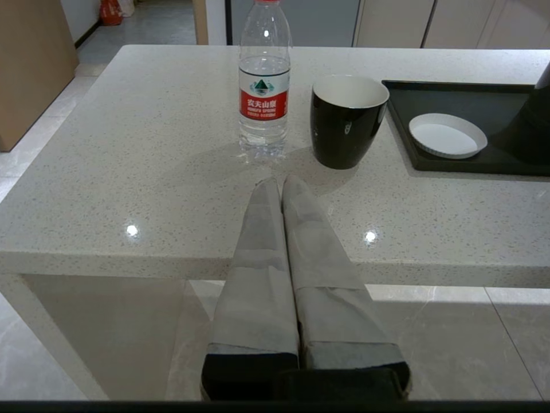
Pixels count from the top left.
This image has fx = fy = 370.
Give the depth of the bottle relative to the camera. I need it in centimetres. If something is missing from the image, reply "absent". Answer: 44.0 cm
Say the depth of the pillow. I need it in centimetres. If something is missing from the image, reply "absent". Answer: absent
Compute the depth of the point at (415, 267) in camera coordinates. I need it in centimetres. Answer: 39.5 cm
